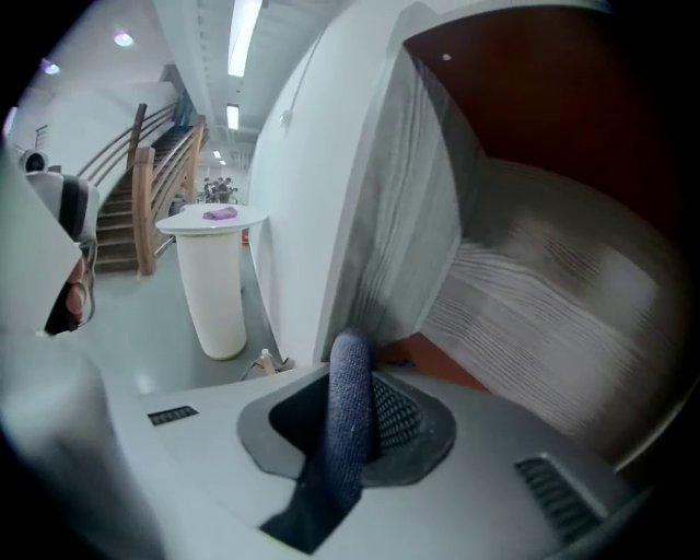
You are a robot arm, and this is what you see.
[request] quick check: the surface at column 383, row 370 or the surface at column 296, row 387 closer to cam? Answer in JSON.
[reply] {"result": "surface at column 296, row 387"}
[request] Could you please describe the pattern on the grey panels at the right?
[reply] They have a streaky, wavy pattern that resembles wood grain.
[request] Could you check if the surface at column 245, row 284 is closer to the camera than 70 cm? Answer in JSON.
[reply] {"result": false}
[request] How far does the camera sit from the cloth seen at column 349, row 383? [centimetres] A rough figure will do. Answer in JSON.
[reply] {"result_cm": 8}
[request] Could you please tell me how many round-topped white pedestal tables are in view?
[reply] Just one.
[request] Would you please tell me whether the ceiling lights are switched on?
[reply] Yes, the ceiling lights are switched on.
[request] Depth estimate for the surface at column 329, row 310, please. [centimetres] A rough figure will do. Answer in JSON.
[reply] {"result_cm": 9}
